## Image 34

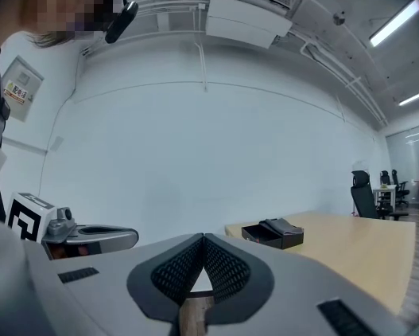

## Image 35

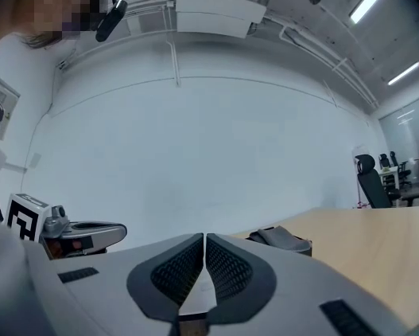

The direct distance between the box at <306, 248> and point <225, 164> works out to 66 cm.
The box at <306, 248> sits 27 cm from the camera.
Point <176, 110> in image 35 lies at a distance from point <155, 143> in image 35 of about 31 cm.
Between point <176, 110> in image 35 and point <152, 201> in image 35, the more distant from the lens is point <176, 110> in image 35.
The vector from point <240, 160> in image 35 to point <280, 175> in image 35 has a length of 36 cm.
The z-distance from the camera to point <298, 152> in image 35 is 96 cm.
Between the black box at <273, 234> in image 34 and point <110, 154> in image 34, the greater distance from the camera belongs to point <110, 154> in image 34.
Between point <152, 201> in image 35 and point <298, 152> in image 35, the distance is 127 cm.
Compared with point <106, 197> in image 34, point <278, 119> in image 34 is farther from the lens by 31 cm.
